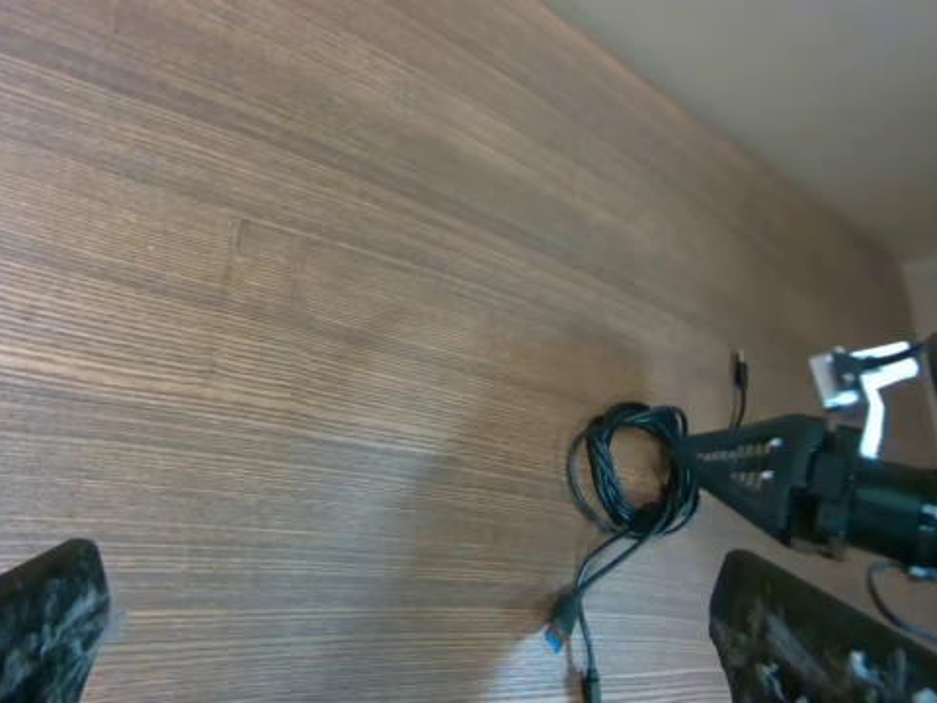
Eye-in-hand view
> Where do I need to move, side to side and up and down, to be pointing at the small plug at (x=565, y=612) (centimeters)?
9.0 cm right / 23.7 cm down
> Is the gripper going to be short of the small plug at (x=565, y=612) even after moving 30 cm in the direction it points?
Nope
